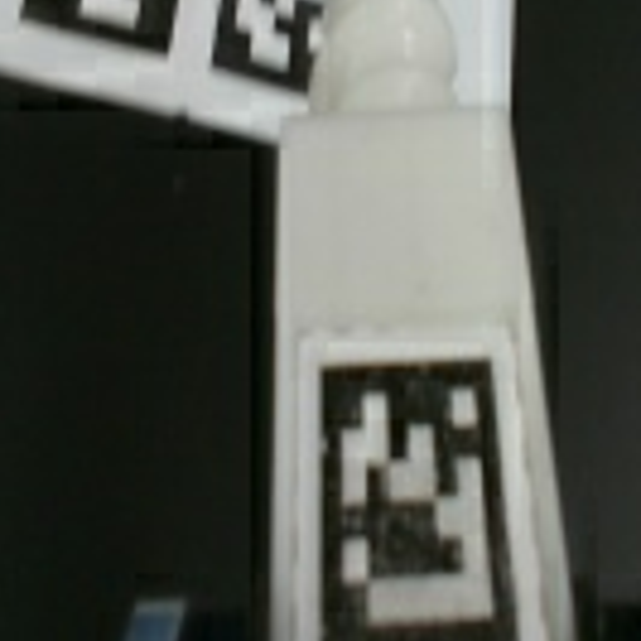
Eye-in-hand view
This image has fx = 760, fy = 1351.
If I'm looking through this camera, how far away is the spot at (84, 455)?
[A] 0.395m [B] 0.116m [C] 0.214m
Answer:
C
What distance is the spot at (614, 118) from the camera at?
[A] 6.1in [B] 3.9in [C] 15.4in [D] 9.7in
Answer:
D
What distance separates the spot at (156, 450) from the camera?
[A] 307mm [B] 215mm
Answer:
B
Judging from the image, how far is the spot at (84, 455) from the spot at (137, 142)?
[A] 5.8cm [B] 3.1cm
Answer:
A
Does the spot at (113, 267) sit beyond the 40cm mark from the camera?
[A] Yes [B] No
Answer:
B
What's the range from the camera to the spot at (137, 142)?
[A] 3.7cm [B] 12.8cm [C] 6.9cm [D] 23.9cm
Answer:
D
